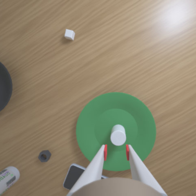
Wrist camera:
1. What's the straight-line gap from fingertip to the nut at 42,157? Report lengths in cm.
~30.1 centimetres
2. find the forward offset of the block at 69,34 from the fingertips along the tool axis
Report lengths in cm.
~18.8 centimetres
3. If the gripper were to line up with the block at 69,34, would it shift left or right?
Left
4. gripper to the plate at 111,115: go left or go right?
Left
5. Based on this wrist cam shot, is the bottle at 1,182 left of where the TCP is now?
Yes
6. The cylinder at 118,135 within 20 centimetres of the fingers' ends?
Yes
